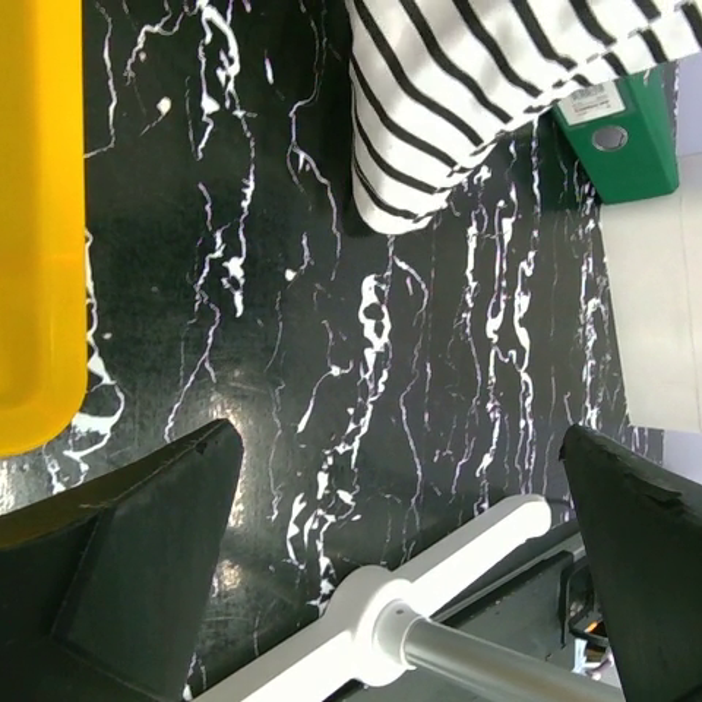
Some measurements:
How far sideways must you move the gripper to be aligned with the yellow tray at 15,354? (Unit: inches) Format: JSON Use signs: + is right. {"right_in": -4.2}
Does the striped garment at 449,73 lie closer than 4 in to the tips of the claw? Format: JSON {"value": false}
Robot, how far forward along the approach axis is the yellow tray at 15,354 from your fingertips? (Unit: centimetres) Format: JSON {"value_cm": 1.7}
